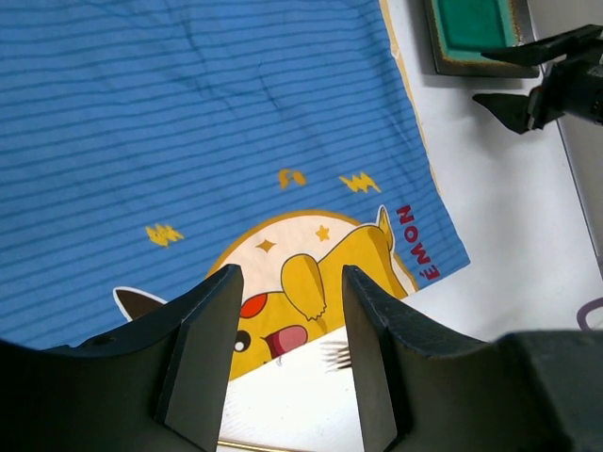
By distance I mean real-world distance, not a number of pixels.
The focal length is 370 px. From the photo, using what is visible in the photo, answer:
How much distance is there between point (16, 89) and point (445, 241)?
43.9 centimetres

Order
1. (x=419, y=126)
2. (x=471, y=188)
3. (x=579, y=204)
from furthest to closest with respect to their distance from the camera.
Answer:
(x=579, y=204) > (x=471, y=188) > (x=419, y=126)

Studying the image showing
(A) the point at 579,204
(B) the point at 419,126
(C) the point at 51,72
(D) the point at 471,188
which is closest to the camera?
(C) the point at 51,72

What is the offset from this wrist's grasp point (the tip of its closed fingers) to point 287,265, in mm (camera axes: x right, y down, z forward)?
(-10, 17, 214)

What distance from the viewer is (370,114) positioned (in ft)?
1.376

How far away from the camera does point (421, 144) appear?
1.448ft

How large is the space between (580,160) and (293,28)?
21.55 inches

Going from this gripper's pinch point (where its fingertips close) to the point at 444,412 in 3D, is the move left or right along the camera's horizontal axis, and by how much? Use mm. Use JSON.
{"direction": "right", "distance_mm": 26}

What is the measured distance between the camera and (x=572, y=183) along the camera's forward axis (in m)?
0.593

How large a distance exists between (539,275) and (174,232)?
19.93 inches

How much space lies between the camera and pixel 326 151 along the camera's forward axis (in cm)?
38.8

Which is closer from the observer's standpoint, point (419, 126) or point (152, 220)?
point (152, 220)

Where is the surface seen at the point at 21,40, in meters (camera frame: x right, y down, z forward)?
(-0.216, -0.145, 0.278)

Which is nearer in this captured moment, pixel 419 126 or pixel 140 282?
pixel 140 282

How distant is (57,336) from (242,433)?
0.176 metres

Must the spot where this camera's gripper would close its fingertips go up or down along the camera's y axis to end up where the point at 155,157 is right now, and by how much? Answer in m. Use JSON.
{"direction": "up", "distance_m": 0.080}

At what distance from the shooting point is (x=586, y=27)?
419 millimetres

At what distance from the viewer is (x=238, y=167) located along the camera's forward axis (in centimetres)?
35.0

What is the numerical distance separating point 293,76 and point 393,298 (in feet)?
1.068

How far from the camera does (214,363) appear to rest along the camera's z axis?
0.350 ft

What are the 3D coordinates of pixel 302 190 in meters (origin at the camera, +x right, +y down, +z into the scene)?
(-0.001, -0.042, 0.377)

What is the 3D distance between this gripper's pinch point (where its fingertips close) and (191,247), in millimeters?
201

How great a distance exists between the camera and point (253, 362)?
0.334 meters

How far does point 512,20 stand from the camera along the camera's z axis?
0.549 metres

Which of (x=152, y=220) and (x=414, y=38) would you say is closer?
(x=152, y=220)

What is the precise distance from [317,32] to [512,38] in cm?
34.3

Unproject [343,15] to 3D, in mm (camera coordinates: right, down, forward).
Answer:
(44, -241, 407)
